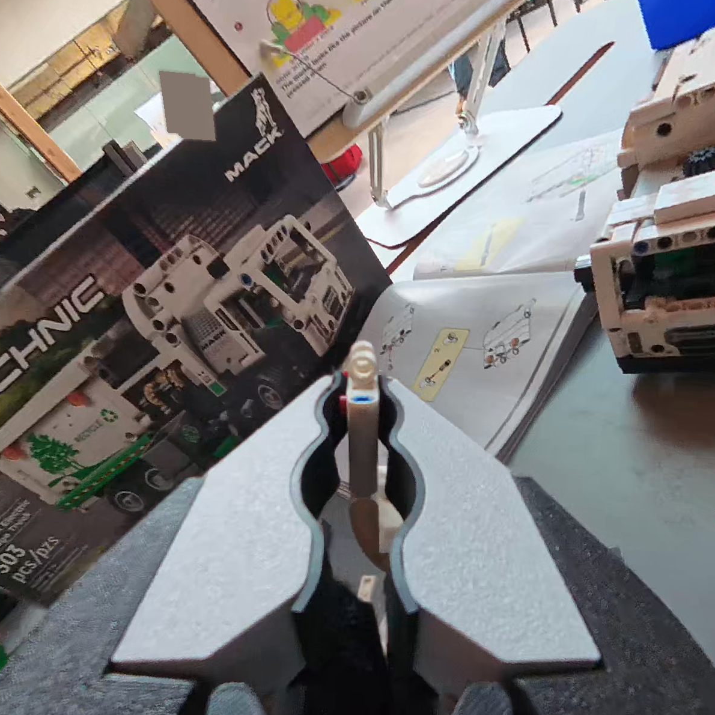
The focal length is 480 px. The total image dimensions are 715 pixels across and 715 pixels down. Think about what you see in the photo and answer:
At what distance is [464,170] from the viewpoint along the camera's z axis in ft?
1.84

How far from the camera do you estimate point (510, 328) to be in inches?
11.81

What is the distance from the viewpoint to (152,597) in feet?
0.22

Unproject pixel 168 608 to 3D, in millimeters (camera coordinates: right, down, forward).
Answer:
(-28, 37, 66)

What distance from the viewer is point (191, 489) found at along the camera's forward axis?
9.0cm

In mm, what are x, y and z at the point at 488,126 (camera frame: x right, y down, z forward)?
(155, -261, 624)

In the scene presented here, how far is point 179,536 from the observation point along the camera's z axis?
0.08 meters

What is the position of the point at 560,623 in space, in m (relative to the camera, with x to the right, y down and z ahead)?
(0.029, 0.038, 0.063)

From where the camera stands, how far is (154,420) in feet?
1.07

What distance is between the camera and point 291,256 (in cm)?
38.0

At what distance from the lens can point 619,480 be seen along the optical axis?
20.2 cm

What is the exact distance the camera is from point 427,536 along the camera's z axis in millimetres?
78
